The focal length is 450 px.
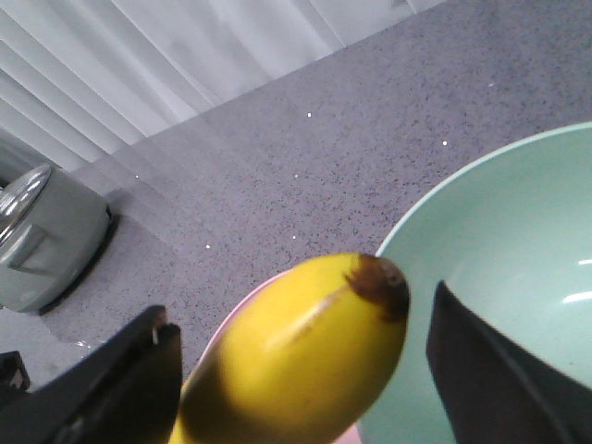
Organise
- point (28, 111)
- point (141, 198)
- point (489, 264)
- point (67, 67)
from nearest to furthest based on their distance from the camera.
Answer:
point (489, 264), point (141, 198), point (67, 67), point (28, 111)

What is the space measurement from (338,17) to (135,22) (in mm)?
356

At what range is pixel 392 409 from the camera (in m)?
0.22

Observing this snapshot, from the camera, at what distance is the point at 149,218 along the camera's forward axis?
759 millimetres

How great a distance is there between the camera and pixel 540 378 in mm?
77

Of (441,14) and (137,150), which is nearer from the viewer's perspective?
(441,14)

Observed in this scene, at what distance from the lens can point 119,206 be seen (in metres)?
0.89

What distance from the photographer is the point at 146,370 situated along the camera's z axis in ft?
0.31

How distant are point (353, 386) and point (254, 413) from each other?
2.3 centimetres

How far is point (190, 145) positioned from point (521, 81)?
590mm

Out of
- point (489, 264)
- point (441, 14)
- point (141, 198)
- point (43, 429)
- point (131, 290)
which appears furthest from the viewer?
point (141, 198)

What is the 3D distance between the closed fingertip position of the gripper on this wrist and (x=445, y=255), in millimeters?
173

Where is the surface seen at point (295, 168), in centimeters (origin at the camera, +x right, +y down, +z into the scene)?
(0.3, -5.3, 56.3)

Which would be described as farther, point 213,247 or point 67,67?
point 67,67

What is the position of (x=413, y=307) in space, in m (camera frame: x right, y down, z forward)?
(0.069, 0.055, 0.262)

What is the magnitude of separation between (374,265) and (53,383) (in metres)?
0.06

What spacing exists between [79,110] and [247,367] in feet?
3.62

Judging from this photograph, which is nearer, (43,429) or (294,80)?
(43,429)

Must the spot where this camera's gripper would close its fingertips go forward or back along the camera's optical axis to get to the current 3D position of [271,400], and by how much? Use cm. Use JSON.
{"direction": "back", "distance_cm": 1.7}

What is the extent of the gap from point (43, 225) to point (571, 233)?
70.9 cm

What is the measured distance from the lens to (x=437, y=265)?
267 millimetres

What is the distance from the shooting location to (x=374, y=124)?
51.5 centimetres

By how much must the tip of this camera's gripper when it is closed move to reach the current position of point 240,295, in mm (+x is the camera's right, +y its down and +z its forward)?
(-58, 56, 361)

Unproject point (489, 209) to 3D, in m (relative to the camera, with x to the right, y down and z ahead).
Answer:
(0.111, -0.001, 0.259)

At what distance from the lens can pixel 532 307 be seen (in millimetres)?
268

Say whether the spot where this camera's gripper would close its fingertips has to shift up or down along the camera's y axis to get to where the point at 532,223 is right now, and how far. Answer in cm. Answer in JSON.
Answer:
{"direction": "up", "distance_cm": 2.5}

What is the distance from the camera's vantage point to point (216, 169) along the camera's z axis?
70.9 cm
